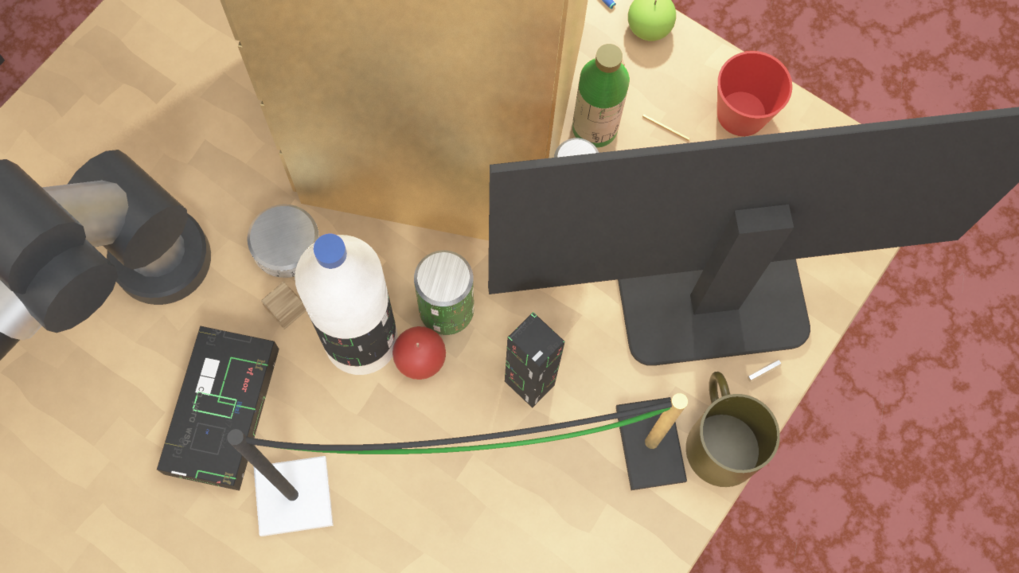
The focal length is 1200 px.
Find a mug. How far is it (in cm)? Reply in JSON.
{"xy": [732, 437], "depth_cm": 139.6}
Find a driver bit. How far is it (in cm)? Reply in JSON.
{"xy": [764, 370], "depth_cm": 141.8}
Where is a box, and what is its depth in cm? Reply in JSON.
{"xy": [532, 359], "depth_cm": 122.7}
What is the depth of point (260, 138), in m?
1.509
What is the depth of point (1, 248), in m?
1.110
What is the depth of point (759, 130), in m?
1.519
